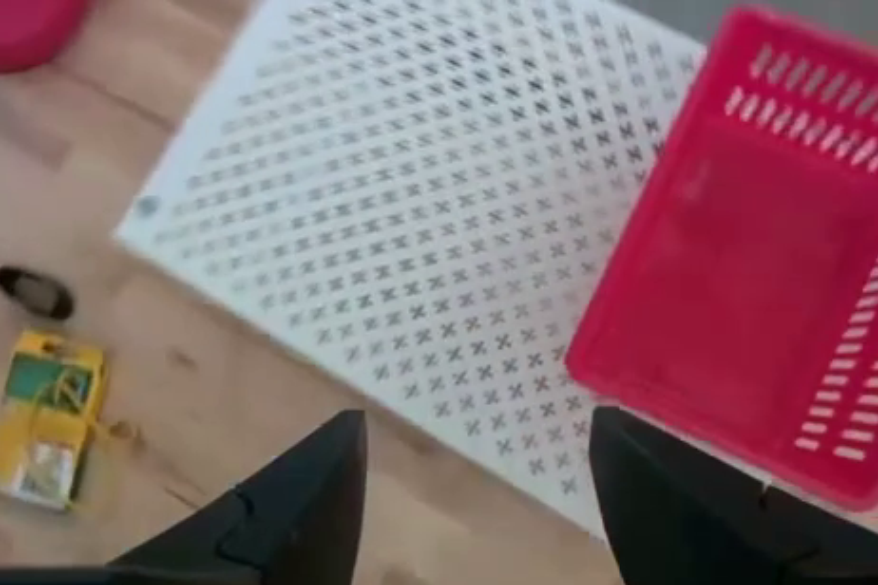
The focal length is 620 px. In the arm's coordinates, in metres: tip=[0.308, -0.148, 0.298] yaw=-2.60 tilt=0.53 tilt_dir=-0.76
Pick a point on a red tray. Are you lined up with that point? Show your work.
Red tray: pixel (818, 342)
Where the gripper would land: (516, 436)
Gap right in the picture ≈ 0.128 m
Gap up in the picture ≈ 0.040 m
Picture right, in the arm's axes = (cos(yaw), sin(yaw)) = (cos(-2.60), sin(-2.60)) = (-0.857, -0.516)
Picture up, in the arm's axes = (-sin(yaw), cos(yaw)) = (0.516, -0.857)
Move = gap right × picture right + gap up × picture up = 0.128 × (-0.857, -0.516) + 0.040 × (0.516, -0.857) = (-0.089, -0.100) m
New position = tip + move = (0.308, -0.148) + (-0.089, -0.100) = (0.219, -0.248) m
Distance to move = √((-0.089)² + (-0.100)²) = 0.134 m
Lined up (within 0.02 m)? 0.134 ≥ 0.02, so no
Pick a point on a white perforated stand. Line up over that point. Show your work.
White perforated stand: pixel (420, 249)
Where the gripper would land: (516, 436)
Gap right in the picture ≈ -0.041 m
Gap up in the picture ≈ 0.084 m
Picture right, in the arm's axes = (cos(yaw), sin(yaw)) = (cos(-2.60), sin(-2.60)) = (-0.857, -0.516)
Picture up, in the arm's axes = (-sin(yaw), cos(yaw)) = (0.516, -0.857)
Move = gap right × picture right + gap up × picture up = -0.041 × (-0.857, -0.516) + 0.084 × (0.516, -0.857) = (0.078, -0.051) m
New position = tip + move = (0.308, -0.148) + (0.078, -0.051) = (0.386, -0.199) m
Distance to move = √(0.078² + (-0.051)²) = 0.093 m
Lined up to begin with (within 0.02 m)? 0.093 ≥ 0.02, so no
